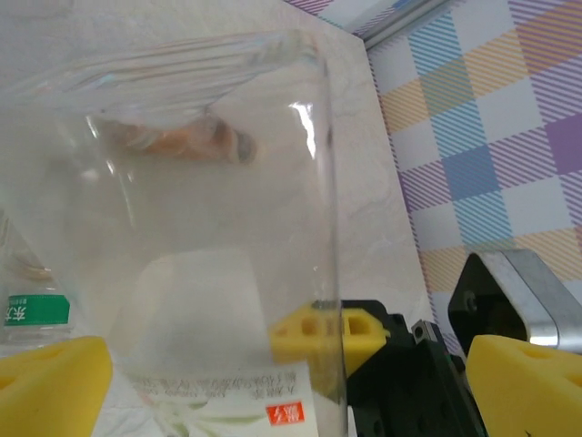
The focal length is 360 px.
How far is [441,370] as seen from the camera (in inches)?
6.09

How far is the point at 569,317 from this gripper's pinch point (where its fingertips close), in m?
0.091

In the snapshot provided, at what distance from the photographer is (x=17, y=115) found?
278 mm

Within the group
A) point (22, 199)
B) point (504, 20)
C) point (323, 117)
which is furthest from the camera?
point (504, 20)

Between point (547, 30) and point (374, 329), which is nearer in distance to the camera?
point (374, 329)

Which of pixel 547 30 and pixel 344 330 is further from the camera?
pixel 547 30

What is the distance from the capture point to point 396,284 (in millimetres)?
632

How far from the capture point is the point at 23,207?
26.7 cm

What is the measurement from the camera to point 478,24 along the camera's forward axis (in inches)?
25.23

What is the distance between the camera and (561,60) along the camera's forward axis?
22.39 inches

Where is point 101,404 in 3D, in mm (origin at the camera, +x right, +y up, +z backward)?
(-47, -48, -91)

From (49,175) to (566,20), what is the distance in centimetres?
74.3

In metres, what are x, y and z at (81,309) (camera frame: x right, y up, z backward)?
(-0.157, -0.068, -0.271)

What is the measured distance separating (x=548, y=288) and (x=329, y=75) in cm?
57.3

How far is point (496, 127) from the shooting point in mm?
639

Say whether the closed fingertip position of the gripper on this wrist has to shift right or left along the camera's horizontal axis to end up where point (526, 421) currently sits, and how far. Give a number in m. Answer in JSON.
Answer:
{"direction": "right", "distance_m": 0.048}

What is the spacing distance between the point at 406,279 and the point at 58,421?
646 millimetres

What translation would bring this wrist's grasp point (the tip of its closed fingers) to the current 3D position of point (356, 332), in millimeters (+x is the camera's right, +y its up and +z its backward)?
(33, -19, -79)

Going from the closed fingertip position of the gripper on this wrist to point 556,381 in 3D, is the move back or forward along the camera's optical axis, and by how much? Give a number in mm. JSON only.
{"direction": "back", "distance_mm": 27}

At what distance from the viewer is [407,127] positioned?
75.0 centimetres

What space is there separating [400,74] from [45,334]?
758mm

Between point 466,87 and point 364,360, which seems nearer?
point 364,360

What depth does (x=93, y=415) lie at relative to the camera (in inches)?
3.40

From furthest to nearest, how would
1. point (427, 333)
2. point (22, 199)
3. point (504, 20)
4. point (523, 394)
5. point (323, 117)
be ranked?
point (504, 20) → point (323, 117) → point (22, 199) → point (427, 333) → point (523, 394)

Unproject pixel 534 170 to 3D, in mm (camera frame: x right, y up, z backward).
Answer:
(427, 84, -607)

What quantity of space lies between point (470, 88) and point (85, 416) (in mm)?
757

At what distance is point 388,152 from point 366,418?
604 millimetres
